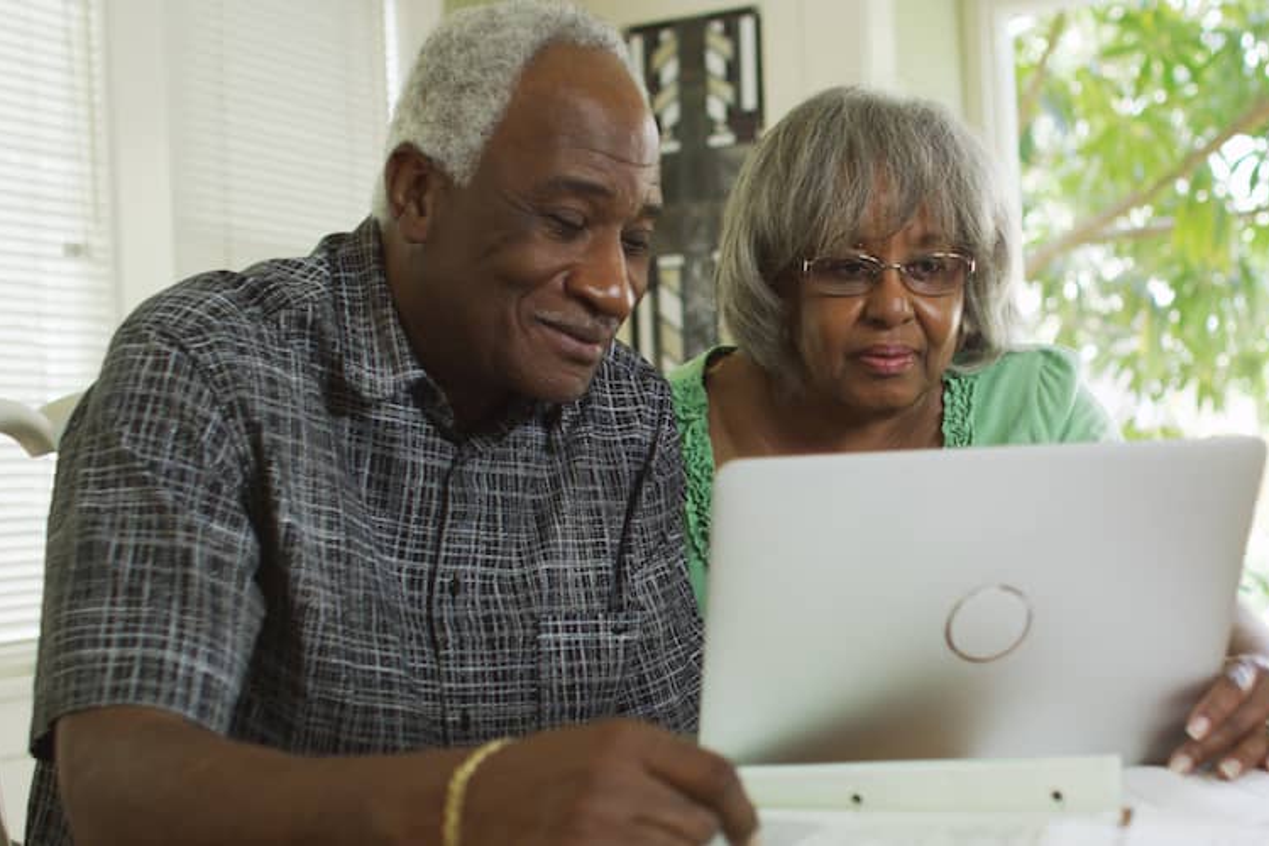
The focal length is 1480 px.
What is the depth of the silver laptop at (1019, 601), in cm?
90.4
